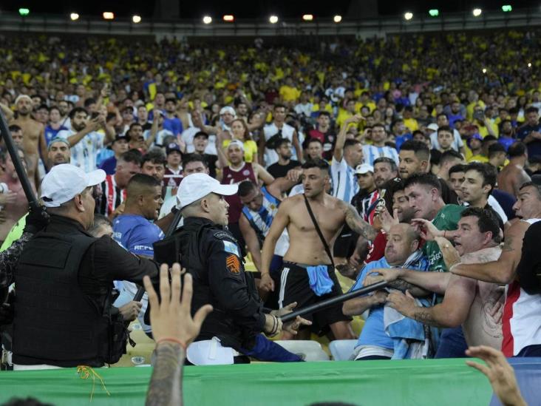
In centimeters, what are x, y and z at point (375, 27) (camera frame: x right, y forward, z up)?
(479, 3731, 802)

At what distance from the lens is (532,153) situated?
14141mm

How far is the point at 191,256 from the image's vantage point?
188 inches

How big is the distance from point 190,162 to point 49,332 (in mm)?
5621

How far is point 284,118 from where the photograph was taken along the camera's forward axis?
52.9 feet

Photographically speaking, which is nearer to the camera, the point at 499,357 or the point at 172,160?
the point at 499,357

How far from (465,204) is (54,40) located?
29835 mm

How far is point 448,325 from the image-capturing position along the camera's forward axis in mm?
5039

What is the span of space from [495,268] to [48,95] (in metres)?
17.6

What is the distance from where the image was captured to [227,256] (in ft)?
15.3

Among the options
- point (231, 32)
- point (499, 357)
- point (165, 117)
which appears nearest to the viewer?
point (499, 357)

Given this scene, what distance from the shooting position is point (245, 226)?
9.55 m

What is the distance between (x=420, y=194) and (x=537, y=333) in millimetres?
2070

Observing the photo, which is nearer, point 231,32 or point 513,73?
point 513,73

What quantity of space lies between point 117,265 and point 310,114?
17484 millimetres

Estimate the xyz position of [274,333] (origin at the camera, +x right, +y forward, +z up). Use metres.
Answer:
(0.02, 4.87, -0.78)

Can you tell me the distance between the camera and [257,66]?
31.8 m

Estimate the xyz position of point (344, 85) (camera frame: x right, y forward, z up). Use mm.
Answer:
(2375, 26047, 3757)

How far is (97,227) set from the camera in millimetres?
5910

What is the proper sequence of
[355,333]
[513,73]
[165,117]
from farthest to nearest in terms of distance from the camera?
[513,73], [165,117], [355,333]

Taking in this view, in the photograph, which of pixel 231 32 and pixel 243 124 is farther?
pixel 231 32

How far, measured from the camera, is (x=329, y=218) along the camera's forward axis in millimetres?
8102

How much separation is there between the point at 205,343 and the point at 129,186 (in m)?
2.39
